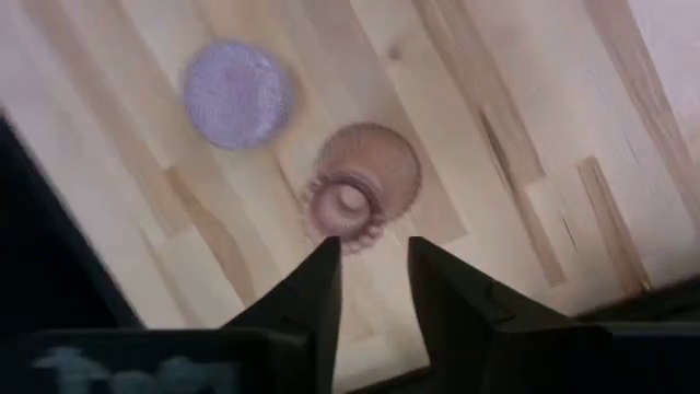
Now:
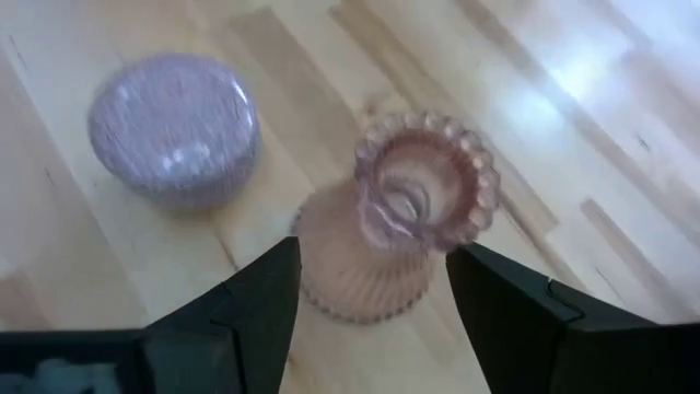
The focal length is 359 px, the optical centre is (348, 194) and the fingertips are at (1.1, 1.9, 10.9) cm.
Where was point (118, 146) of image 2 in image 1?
[200, 118]
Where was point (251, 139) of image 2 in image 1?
[280, 109]
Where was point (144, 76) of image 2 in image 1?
[209, 65]
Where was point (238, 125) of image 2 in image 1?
[271, 100]
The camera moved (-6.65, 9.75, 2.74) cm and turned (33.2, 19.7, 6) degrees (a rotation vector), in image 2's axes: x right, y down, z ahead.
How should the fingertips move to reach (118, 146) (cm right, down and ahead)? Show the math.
Match in image 1: (200, 118)
Lens distortion: small
Without the rotation = (200, 118) rotated by (-33.2, -19.7, -6) degrees = (4, 375)
Disparity in y = 375 − 146 = 229 px
Pixels from centre = 375 − 194 = 181 px
Depth = (focal length × move down − pixels from centre × move ahead) / disparity = (359 × 9.75 − 181 × 2.74) / 229 = (3500.25 − 495.94) / 229 = 3004.31 / 229 = 13.1 cm
Right of the camera = (x − centre x) × depth / focal length = (118 − 348) × 13.1 / 359 = -8.4 cm
Down from the camera = (y − centre y) × depth / focal length = (146 − 194) × 13.1 / 359 = -1.8 cm
Offset = (right, down, depth) − fingertips = (-8.4, -1.8, 13.1) − (1.1, 1.9, 10.9) = (-9.5, -3.7, 2.2) cm
Between the fingers? no
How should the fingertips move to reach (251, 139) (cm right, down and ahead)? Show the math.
Match in image 1: (280, 109)
Lens distortion: small
Without the rotation = (280, 109) rotated by (-33.2, -19.7, -6) degrees = (129, 346)
Disparity in y = 346 − 139 = 207 px
Pixels from centre = 346 − 194 = 152 px
Depth = (focal length × move down − pixels from centre × move ahead) / disparity = (359 × 9.75 − 152 × 2.74) / 207 = (3500.25 − 416.48) / 207 = 3083.77 / 207 = 14.9 cm
Right of the camera = (x − centre x) × depth / focal length = (251 − 348) × 14.9 / 359 = -4.0 cm
Down from the camera = (y − centre y) × depth / focal length = (139 − 194) × 14.9 / 359 = -2.3 cm
Offset = (right, down, depth) − fingertips = (-4.0, -2.3, 14.9) − (1.1, 1.9, 10.9) = (-5.1, -4.2, 4.0) cm
Between the fingers? no
